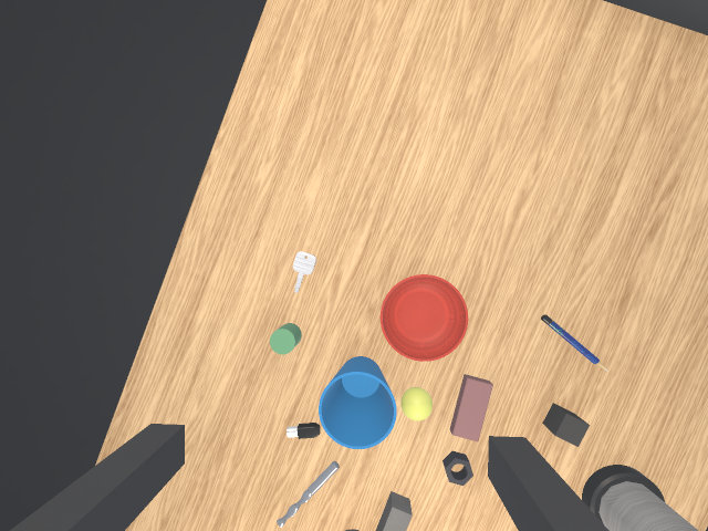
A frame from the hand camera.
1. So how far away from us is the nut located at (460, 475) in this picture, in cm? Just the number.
43.6
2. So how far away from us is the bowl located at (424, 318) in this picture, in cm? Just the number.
44.0
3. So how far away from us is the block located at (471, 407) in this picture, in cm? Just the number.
42.5
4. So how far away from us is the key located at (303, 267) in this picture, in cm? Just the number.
44.9
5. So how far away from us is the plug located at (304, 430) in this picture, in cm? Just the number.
44.2
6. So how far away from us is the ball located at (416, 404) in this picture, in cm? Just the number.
40.8
